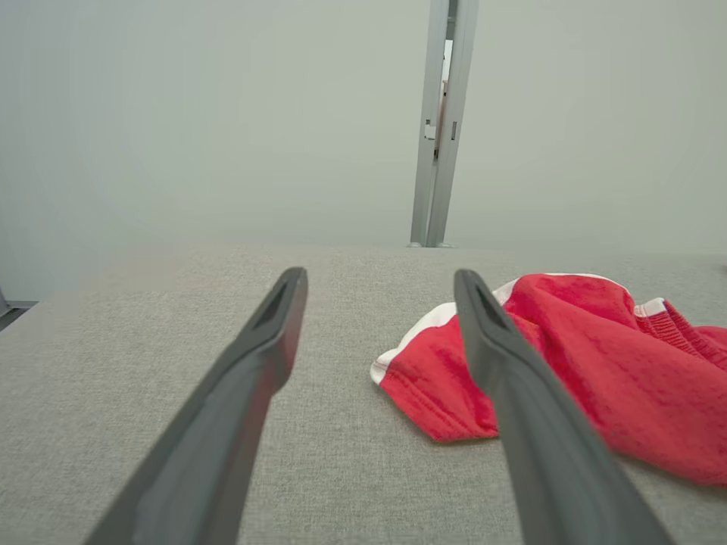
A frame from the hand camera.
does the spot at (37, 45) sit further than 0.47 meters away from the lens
yes

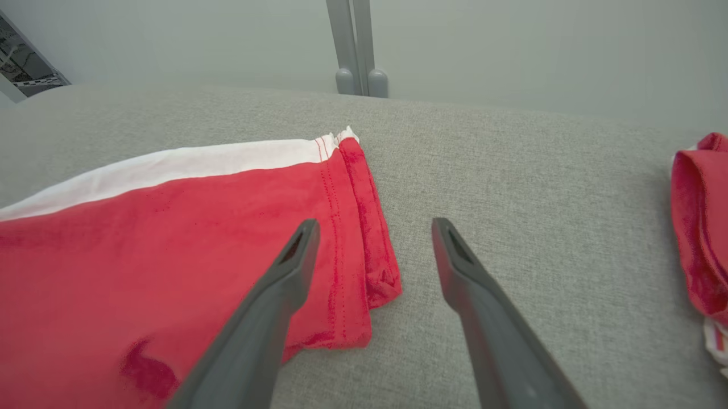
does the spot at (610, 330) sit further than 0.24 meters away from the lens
no

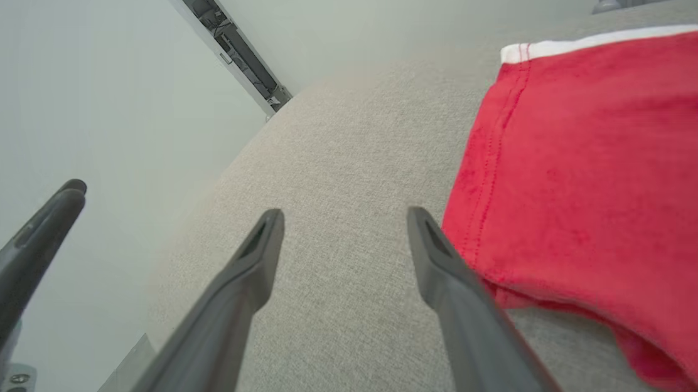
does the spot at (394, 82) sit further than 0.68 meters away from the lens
no

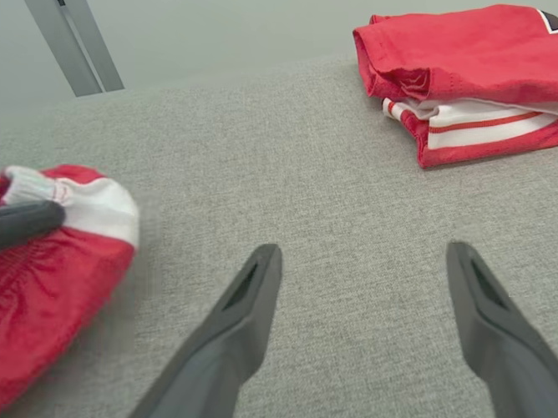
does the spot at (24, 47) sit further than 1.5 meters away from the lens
no

